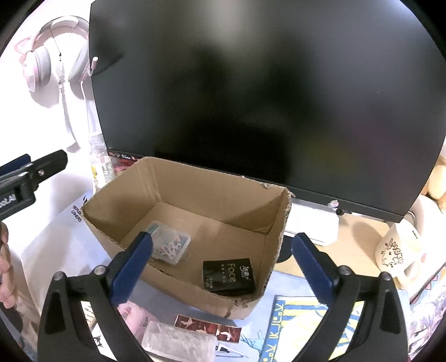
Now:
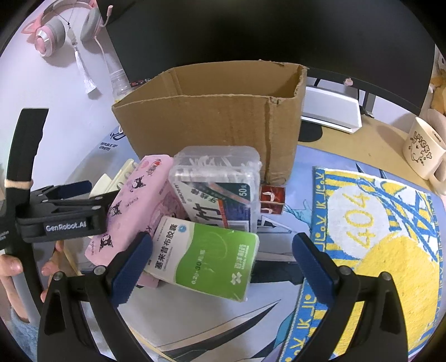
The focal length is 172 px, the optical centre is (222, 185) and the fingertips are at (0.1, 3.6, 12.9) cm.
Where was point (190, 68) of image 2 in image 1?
[167, 164]
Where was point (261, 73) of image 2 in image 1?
[238, 188]
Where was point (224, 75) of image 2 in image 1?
[200, 182]
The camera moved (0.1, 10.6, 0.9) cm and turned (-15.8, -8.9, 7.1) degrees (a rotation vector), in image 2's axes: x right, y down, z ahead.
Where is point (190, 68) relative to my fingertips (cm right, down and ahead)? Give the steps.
Match in image 1: (167, 164)
Lens distortion: too large to triangulate
Depth: about 24.2 cm
Right of the camera: about -5.4 cm
Down from the camera: about -20.0 cm
Offset = (right, down, depth) - fingertips = (-5.4, -20.0, 24.2) - (0.1, 3.6, 12.9) = (-5.5, -23.6, 11.3) cm
Is that point where the fingertips would close? no
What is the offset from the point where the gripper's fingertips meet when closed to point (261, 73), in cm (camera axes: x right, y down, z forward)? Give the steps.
Match in image 1: (238, 188)
Lens distortion: too large to triangulate
Depth: about 21.3 cm
Right of the camera: about 5.8 cm
Down from the camera: about -16.8 cm
Offset = (right, down, depth) - fingertips = (5.8, -16.8, 21.3) - (0.1, 3.6, 12.9) = (5.7, -20.4, 8.4) cm
Is that point where the fingertips would close? no
